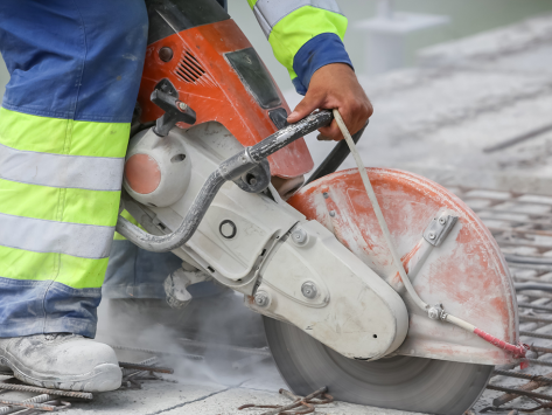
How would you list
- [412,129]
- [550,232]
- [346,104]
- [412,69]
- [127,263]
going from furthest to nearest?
1. [412,69]
2. [412,129]
3. [550,232]
4. [127,263]
5. [346,104]

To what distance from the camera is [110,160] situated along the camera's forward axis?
152 inches

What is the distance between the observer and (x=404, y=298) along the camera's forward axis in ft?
12.4

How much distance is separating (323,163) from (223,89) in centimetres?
52

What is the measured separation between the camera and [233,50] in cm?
395

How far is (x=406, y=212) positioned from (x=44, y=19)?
92cm

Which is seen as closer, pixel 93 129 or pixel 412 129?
pixel 93 129

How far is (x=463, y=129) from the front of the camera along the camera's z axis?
10.3m

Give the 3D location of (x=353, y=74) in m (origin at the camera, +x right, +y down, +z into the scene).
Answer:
(0.17, -0.29, 3.79)

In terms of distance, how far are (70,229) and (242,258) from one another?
0.39 m

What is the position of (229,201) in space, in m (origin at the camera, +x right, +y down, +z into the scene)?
(-0.10, -0.01, 3.90)

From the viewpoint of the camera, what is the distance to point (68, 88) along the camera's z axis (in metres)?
3.79

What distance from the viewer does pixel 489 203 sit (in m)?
7.28

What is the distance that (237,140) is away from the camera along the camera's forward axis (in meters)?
3.89

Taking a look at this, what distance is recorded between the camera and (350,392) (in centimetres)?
401

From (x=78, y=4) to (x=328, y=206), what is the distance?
728 mm

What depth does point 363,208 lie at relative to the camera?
3902 millimetres

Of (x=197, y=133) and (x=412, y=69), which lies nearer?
(x=197, y=133)

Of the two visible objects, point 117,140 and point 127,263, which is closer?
point 117,140

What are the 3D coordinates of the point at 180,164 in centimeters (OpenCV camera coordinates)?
(-22, -10, 392)

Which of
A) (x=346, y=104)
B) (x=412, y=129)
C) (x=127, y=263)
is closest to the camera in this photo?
(x=346, y=104)

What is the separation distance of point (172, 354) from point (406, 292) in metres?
1.02

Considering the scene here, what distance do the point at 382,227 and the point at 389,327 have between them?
0.21 meters
